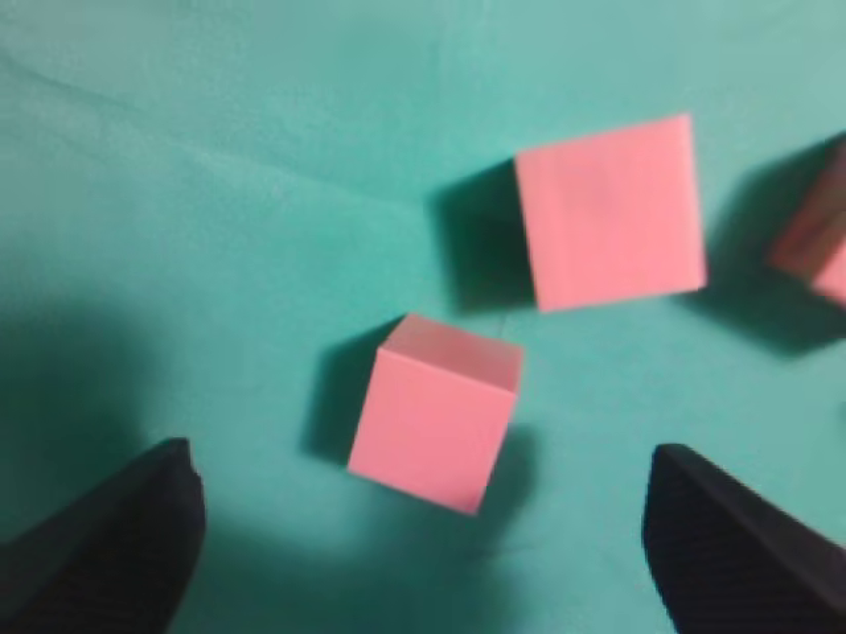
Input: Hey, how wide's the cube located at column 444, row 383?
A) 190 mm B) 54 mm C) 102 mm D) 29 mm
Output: D
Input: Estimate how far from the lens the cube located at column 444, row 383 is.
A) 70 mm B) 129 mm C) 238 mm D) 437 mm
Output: B
